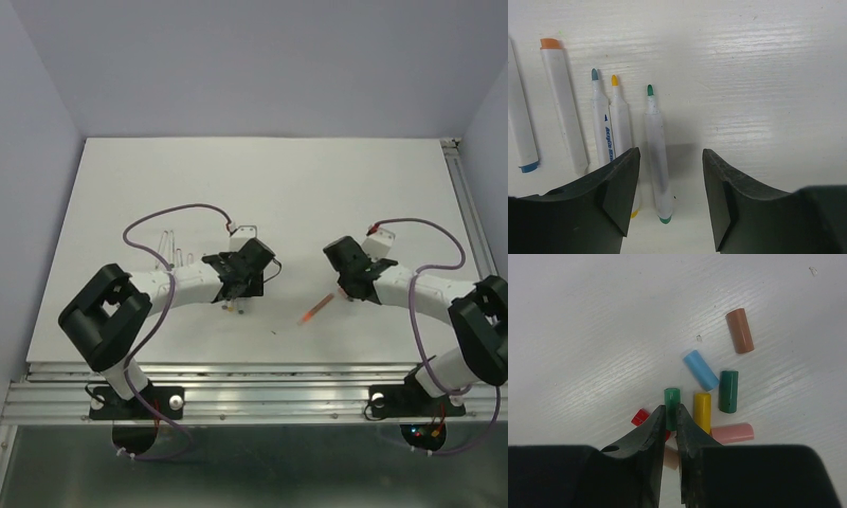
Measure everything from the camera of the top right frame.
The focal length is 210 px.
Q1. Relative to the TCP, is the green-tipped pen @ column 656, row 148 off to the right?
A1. No

